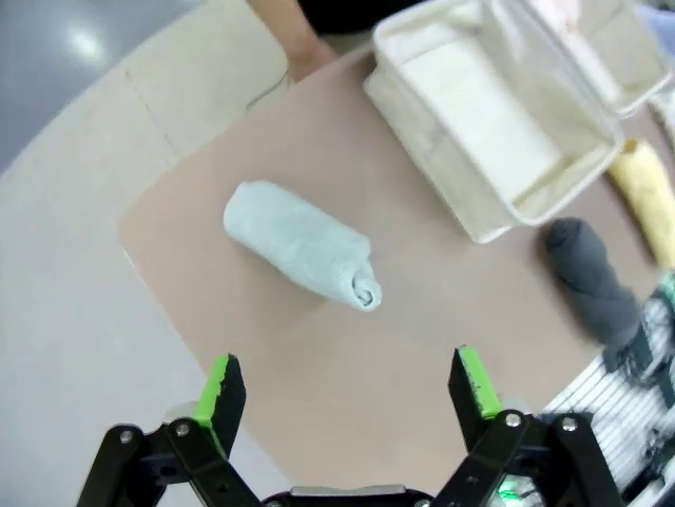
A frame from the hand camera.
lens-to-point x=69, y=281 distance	133.2 centimeters
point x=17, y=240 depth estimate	132.7 centimeters
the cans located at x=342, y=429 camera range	cans not found
